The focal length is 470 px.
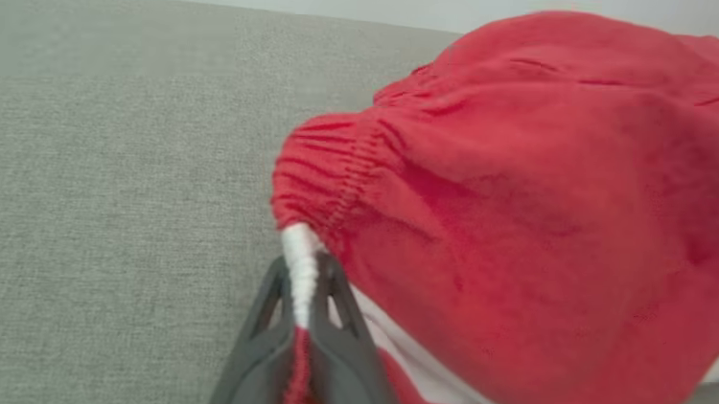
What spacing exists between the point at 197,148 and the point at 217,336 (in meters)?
0.100

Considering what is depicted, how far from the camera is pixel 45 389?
0.125 m

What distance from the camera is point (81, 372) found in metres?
0.131

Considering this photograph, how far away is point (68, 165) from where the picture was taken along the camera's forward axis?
7.49 inches

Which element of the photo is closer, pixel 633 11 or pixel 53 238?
pixel 53 238

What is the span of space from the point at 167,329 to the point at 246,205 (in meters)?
0.066

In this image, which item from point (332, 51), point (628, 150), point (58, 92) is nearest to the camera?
point (628, 150)

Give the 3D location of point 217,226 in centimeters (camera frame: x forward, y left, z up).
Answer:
(18.4, 5.7, -1.0)

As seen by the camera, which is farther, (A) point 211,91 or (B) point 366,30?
(B) point 366,30

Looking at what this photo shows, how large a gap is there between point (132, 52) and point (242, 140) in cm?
11.4

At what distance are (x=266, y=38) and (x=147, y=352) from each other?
0.833 ft

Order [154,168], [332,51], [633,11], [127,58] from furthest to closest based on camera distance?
[633,11], [332,51], [127,58], [154,168]

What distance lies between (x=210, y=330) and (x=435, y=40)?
32.9 centimetres

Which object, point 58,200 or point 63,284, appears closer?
point 63,284

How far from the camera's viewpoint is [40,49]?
26.1 centimetres

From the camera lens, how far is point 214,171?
206 mm

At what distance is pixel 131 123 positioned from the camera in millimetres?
220

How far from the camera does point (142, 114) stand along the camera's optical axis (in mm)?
227

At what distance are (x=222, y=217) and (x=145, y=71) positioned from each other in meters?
0.129

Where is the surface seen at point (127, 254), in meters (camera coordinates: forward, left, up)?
(0.165, 0.087, -0.019)

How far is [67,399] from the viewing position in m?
0.125

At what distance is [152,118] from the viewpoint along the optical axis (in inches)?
8.90

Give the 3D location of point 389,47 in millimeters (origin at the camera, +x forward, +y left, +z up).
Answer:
(371, -21, 115)
